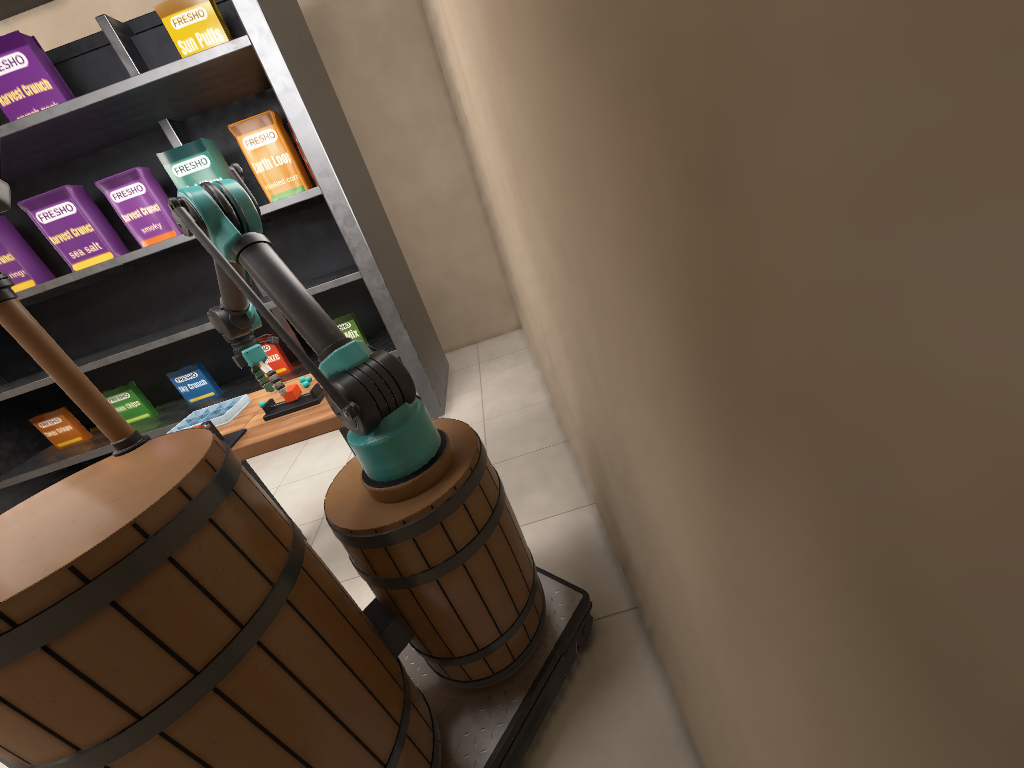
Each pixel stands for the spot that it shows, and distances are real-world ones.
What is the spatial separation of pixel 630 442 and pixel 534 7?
47.2cm

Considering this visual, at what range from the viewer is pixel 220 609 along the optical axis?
508 mm

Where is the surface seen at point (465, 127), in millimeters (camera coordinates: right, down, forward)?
(-253, -1397, 2180)

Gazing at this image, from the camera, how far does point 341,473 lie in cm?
94.7

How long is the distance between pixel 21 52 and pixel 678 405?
11.311 ft

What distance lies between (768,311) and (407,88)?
11.263 feet

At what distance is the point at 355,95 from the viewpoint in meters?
2.789

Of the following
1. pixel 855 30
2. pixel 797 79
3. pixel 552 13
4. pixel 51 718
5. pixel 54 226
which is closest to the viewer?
pixel 855 30

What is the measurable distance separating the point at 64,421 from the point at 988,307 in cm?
412.9

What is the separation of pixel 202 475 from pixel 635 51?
2.095 feet

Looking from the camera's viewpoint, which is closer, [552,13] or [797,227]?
[797,227]

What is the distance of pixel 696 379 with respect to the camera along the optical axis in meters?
0.265

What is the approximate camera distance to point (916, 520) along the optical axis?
13.1cm

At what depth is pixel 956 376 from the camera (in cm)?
10.5

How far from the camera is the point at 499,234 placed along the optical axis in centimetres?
226.2

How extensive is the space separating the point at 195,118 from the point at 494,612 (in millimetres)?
3103

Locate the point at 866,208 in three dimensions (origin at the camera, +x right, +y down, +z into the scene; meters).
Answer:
(0.101, -0.050, 0.114)

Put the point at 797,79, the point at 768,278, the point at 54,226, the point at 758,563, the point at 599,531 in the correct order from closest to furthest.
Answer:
the point at 797,79
the point at 768,278
the point at 758,563
the point at 599,531
the point at 54,226

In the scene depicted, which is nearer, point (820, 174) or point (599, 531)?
point (820, 174)

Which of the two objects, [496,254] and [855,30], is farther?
[496,254]

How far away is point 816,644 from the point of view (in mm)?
221

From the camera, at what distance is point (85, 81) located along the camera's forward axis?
87.40 inches

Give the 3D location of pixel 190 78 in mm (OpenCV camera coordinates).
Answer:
(-1523, -1447, 1896)
